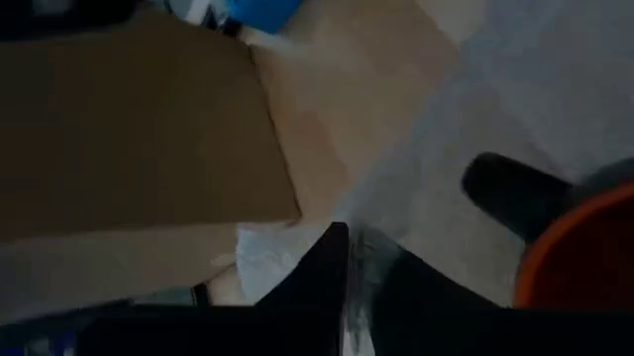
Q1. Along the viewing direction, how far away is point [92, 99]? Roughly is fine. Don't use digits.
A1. Twenty-five centimetres

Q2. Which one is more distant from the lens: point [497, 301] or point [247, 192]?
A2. Point [247, 192]

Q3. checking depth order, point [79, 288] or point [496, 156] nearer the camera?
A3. Point [496, 156]

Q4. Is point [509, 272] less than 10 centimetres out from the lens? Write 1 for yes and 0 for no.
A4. 0

